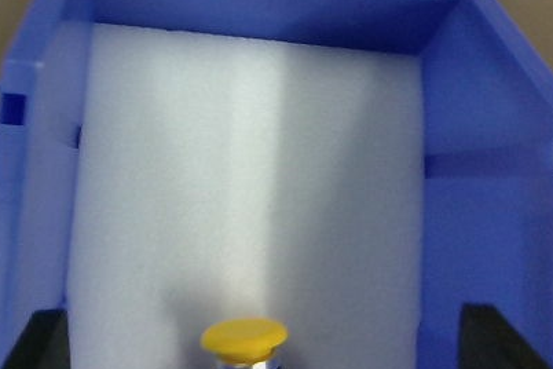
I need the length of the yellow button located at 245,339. 3.7 cm
